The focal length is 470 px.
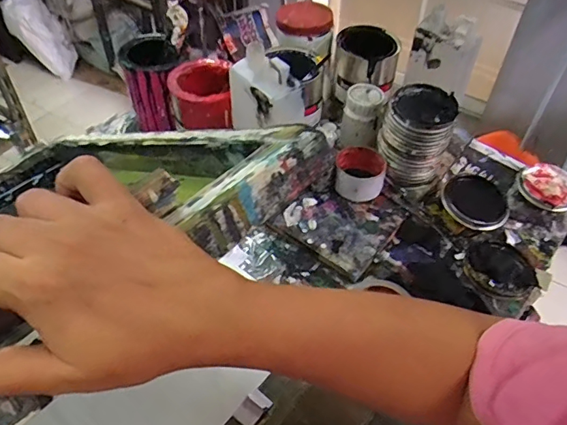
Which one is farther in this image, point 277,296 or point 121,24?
point 121,24

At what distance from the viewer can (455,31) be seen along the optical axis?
72.3cm

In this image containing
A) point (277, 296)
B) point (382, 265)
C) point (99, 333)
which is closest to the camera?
point (99, 333)

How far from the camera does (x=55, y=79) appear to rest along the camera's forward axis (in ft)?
8.00

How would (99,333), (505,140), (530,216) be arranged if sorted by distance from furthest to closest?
(505,140) > (530,216) > (99,333)

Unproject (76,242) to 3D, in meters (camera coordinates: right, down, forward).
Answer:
(-0.105, 0.015, 0.251)

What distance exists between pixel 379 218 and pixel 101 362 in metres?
0.54

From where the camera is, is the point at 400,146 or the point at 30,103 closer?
the point at 400,146

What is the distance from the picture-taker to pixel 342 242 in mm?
690

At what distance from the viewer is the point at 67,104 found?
247.0 cm

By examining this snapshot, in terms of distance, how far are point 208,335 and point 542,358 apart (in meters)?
0.22

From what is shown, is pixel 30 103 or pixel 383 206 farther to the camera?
pixel 30 103

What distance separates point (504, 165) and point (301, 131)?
61.6cm

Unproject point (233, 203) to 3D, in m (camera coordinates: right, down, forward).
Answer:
(-0.034, -0.006, 0.333)

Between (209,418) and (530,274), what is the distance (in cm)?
49.0

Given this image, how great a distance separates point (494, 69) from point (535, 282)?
5.591 feet

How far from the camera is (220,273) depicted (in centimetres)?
28.8

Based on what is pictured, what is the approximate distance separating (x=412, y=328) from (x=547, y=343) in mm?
92

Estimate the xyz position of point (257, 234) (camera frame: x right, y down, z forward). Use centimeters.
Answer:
(-3.8, 3.4, 72.0)

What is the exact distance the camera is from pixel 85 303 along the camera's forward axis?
0.24 meters

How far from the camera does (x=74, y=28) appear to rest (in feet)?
7.76

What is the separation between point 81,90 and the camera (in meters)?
2.44

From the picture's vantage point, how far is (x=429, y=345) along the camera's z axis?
1.090 ft
